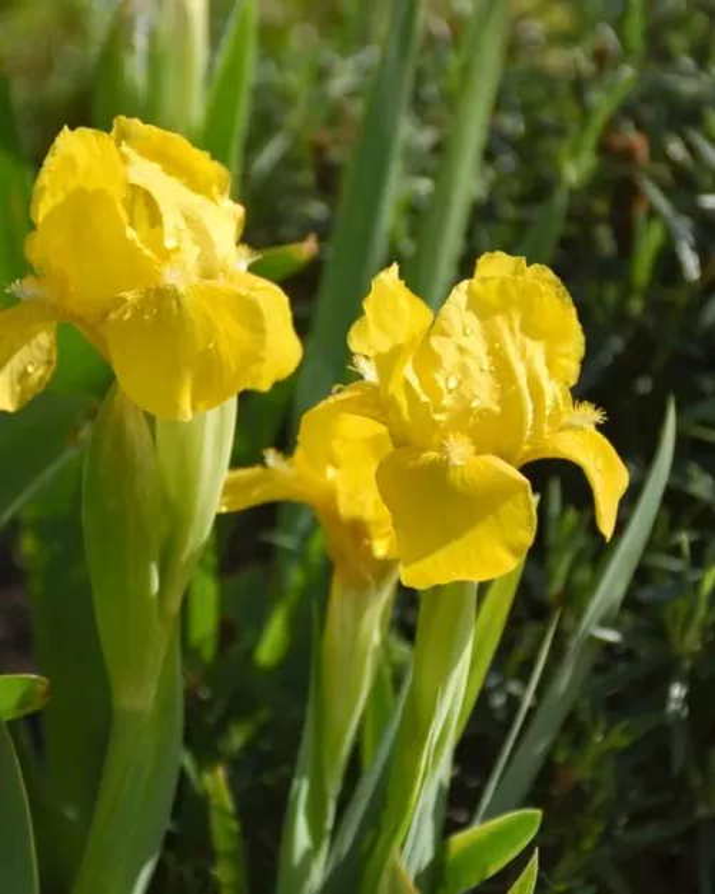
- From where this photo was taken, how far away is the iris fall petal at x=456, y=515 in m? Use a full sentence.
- The iris fall petal at x=456, y=515 lies at roughly 0.317m from the camera.
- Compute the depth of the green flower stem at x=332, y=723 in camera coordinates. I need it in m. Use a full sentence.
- The depth at the green flower stem at x=332, y=723 is 0.371m.
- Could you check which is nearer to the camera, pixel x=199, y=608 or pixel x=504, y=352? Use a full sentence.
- Of pixel x=199, y=608 and pixel x=504, y=352, nearest the camera position is pixel x=504, y=352.
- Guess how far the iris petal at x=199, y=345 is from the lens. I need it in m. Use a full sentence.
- The depth of the iris petal at x=199, y=345 is 0.327m.
